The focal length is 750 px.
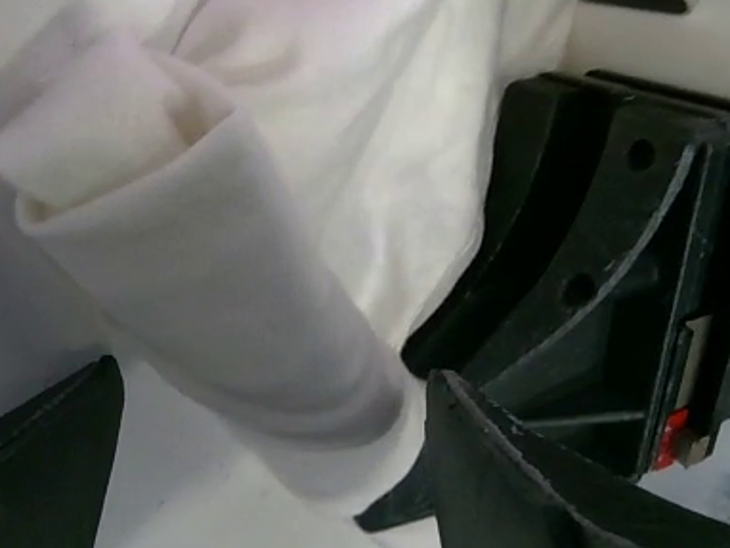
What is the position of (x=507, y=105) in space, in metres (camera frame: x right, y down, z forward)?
(0.037, -0.045, 0.204)

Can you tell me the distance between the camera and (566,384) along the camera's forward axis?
0.20 meters

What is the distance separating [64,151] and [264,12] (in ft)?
0.16

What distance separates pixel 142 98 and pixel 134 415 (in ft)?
0.24

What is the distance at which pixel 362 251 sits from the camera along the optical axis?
0.622 feet

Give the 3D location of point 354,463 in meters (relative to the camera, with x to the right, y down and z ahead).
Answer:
(-0.003, 0.043, 0.171)

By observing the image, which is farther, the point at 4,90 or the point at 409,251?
the point at 409,251

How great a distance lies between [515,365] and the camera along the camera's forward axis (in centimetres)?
18.3

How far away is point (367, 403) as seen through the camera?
160mm

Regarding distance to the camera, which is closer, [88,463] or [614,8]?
[88,463]

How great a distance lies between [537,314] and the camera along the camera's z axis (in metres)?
0.18

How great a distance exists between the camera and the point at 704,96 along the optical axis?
0.628 feet

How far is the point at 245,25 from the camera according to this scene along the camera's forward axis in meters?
0.14

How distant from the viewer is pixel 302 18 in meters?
0.14

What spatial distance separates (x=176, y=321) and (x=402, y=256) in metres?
0.08

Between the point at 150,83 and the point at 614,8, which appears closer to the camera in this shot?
the point at 150,83

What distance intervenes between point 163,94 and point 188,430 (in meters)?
0.08

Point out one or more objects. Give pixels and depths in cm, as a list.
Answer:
- roll [188,272]: 12.2 cm
